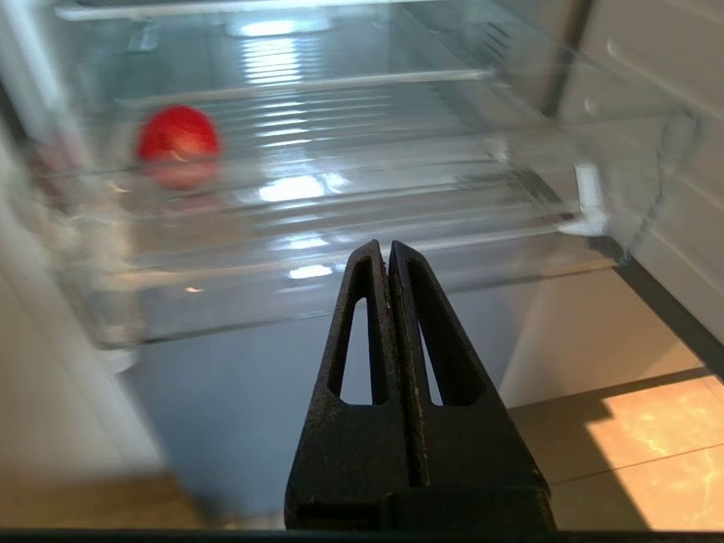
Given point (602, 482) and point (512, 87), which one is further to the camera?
point (602, 482)

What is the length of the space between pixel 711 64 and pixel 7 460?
3.573ft

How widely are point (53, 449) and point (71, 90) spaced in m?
0.665

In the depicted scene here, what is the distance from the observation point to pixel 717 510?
105.9cm

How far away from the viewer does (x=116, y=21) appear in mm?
460

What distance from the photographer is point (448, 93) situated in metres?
0.589

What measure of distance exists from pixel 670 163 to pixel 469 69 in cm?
27.6

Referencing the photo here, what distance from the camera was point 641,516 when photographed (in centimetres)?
104.2

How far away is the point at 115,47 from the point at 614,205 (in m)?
0.501

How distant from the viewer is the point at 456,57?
585mm

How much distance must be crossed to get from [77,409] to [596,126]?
0.835 meters

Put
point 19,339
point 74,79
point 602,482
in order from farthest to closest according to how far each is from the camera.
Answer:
point 602,482, point 19,339, point 74,79

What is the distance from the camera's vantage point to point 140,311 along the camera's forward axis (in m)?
0.359

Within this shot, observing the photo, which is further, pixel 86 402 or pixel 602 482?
pixel 602 482

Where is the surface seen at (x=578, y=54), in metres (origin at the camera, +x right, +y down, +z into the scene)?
(0.204, -0.205, 0.467)

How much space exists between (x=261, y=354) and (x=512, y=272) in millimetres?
372

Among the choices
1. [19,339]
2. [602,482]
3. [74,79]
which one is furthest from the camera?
[602,482]

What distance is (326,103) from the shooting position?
56.8 cm

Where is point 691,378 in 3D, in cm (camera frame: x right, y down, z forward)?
(84.4, 27.6, 127.1)

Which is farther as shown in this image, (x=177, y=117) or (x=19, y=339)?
(x=19, y=339)

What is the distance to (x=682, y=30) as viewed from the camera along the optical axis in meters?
0.361

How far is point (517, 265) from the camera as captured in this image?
16.72 inches

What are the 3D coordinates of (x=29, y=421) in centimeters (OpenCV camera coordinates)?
(-54.0, 24.4, 76.7)
